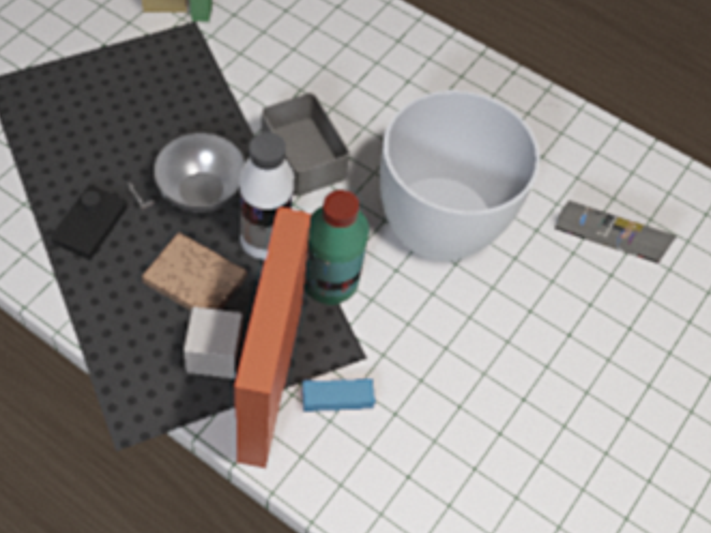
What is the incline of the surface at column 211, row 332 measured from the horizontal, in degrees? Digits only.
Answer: 0
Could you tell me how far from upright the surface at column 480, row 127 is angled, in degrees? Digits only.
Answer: 4
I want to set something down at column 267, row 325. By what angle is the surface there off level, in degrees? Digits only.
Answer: 0
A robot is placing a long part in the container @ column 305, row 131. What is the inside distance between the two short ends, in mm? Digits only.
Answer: 83
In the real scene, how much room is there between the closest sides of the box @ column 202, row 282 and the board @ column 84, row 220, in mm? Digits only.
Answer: 56
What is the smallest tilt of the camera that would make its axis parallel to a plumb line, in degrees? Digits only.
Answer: 32
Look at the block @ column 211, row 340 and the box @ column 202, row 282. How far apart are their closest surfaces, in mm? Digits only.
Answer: 9
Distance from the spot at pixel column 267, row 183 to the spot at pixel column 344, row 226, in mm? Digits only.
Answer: 76
